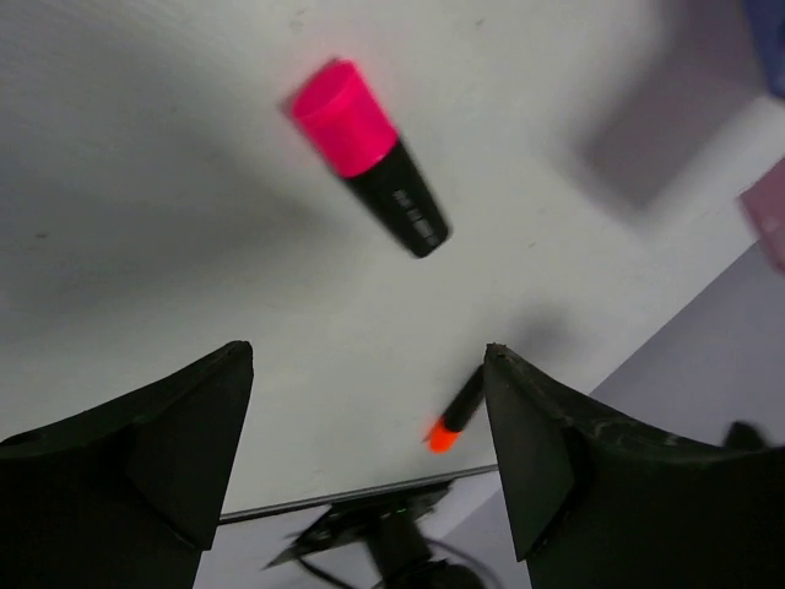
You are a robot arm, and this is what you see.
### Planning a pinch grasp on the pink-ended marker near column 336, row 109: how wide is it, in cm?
roughly 2.6 cm

